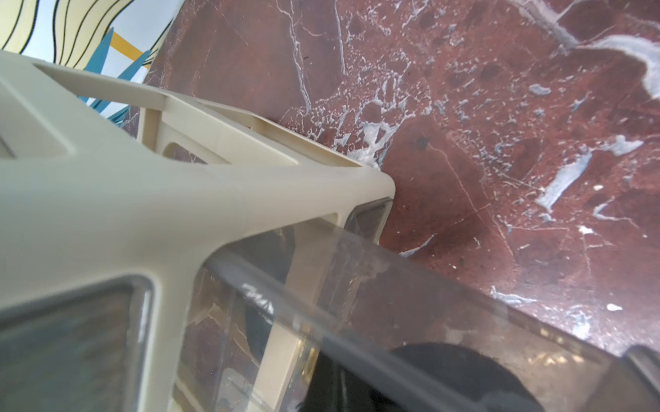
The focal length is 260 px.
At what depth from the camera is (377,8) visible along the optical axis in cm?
18.4

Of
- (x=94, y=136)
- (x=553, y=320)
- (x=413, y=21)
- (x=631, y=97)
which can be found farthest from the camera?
(x=413, y=21)

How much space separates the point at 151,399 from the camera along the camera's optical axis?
7.9cm

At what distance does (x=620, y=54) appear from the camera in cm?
12.6

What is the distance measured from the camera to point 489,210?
0.162m

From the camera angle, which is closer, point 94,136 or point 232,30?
point 94,136

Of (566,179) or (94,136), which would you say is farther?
(566,179)

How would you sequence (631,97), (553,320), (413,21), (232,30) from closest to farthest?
1. (631,97)
2. (553,320)
3. (413,21)
4. (232,30)

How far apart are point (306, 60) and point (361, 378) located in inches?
8.60

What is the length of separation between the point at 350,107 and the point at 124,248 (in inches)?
6.95

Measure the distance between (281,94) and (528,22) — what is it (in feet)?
0.597

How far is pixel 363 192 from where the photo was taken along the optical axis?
0.465ft

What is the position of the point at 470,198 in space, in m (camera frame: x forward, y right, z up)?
(0.167, 0.091, 0.005)

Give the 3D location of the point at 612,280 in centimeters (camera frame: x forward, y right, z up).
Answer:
(13.7, 15.0, -3.7)

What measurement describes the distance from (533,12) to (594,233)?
118 millimetres

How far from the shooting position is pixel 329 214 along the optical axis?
0.125 meters

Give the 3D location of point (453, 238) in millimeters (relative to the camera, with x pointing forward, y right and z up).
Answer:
(175, 83, -20)

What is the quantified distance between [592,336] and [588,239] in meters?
0.051

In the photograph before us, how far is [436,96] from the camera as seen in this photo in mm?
170

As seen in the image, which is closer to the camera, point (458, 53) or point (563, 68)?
point (563, 68)

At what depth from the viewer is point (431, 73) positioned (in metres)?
0.170

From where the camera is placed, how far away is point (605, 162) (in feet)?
0.436

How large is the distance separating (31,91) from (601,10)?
0.811ft
